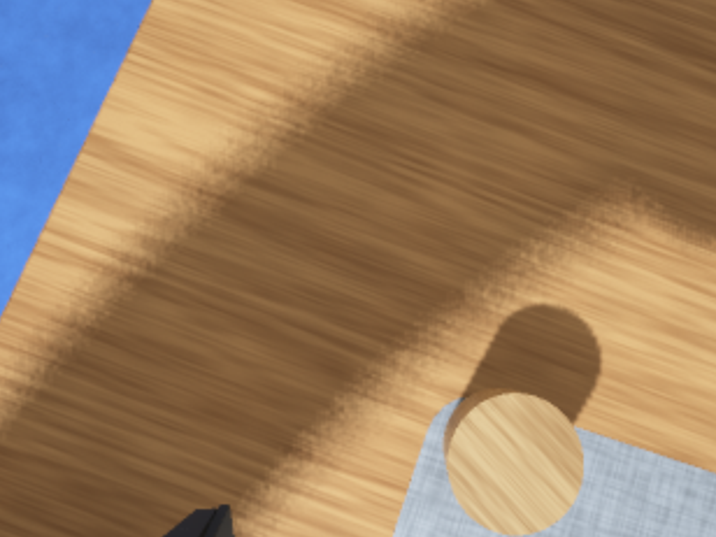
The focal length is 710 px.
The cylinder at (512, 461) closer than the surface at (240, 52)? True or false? true
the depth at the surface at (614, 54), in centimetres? The depth is 26.1 centimetres.
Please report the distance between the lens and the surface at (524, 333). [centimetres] 25.0 centimetres, roughly.
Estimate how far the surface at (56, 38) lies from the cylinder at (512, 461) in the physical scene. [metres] About 1.200 metres apart.
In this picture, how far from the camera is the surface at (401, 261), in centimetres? The camera is 25.8 centimetres from the surface at (401, 261).
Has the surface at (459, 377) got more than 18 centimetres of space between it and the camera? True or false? true
